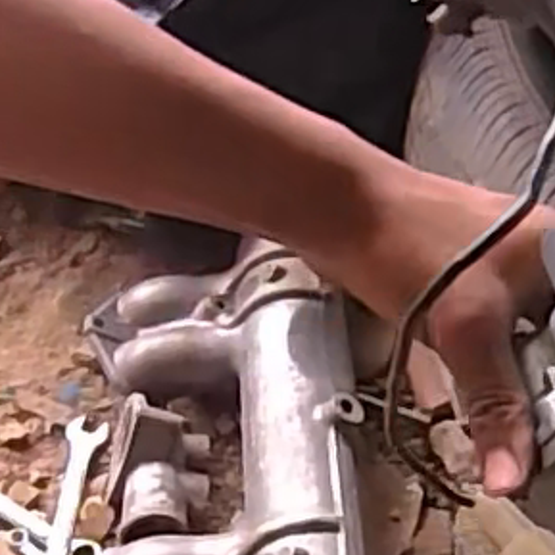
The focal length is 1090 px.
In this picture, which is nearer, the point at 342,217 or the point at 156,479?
the point at 342,217

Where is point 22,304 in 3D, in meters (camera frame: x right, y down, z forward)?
(-0.190, 0.021, 0.831)

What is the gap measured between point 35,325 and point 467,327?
0.518 meters

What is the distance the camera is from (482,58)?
0.714 m

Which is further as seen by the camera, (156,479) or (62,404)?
(62,404)

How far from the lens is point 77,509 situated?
0.698m

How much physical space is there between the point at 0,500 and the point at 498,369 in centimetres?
43.9

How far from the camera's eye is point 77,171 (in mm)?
371

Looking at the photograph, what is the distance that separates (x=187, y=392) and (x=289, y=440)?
0.132m

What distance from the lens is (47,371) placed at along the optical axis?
2.549ft

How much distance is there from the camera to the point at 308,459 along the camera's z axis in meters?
0.619

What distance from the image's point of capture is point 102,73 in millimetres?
351

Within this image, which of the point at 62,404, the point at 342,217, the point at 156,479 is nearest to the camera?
the point at 342,217

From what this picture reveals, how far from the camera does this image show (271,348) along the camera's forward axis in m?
0.693

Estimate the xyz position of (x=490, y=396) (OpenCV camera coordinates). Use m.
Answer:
(0.071, 0.039, 0.359)

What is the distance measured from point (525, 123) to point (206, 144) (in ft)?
1.203

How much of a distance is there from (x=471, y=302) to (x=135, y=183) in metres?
0.119

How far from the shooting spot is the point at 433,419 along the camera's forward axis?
0.727m

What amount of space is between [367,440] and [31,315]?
0.276 meters

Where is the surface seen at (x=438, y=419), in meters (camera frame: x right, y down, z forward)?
(0.109, 0.095, 0.727)

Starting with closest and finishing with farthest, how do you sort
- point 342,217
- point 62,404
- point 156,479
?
point 342,217
point 156,479
point 62,404

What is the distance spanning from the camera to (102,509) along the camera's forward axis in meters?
0.694
